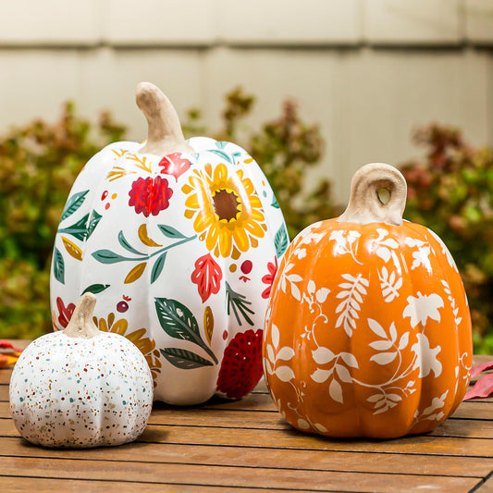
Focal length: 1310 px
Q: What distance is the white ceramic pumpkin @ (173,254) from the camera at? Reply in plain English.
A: The white ceramic pumpkin @ (173,254) is at a depth of 4.5 feet.
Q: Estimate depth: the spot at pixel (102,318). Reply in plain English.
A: The spot at pixel (102,318) sits 4.5 feet from the camera.
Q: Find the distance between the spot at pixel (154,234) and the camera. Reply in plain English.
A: The spot at pixel (154,234) appears at a camera distance of 4.5 feet.
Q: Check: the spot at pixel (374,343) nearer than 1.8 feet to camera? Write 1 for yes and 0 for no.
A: 0
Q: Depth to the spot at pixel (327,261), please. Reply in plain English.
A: The spot at pixel (327,261) is at a depth of 4.1 feet.
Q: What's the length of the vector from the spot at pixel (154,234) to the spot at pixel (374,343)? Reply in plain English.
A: In the real scene, the spot at pixel (154,234) and the spot at pixel (374,343) are separated by 0.9 feet, point to point.
